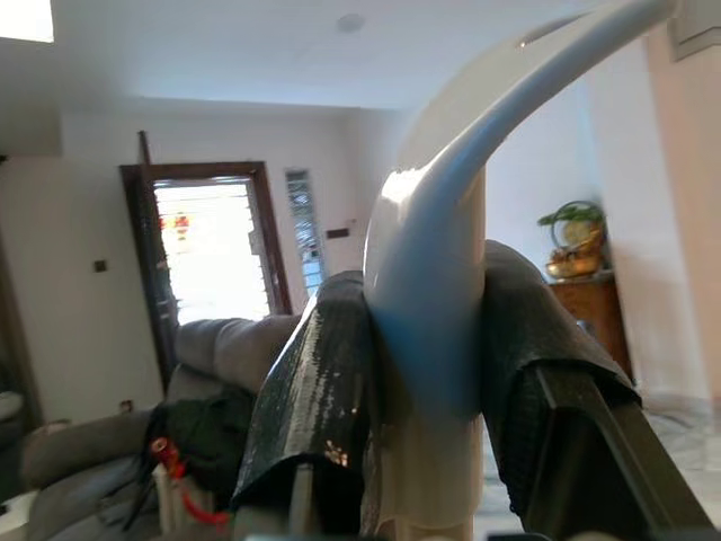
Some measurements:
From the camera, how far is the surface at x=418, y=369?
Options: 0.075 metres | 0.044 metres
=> 0.075 metres
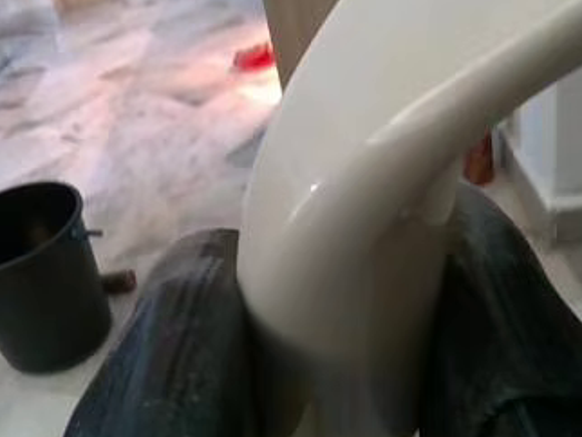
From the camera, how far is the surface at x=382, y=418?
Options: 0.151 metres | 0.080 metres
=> 0.080 metres
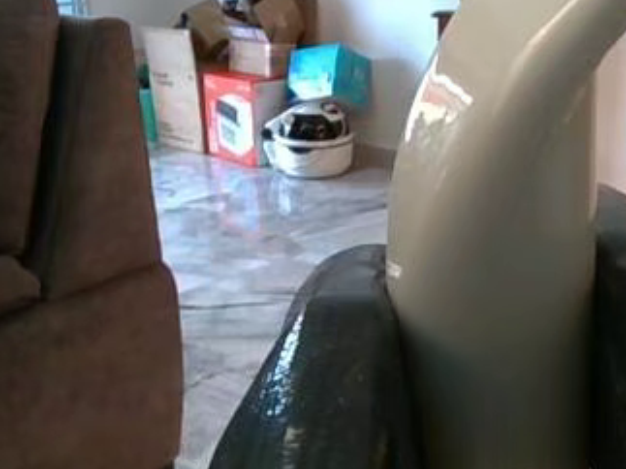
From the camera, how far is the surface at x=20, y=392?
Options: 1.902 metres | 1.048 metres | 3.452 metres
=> 1.048 metres
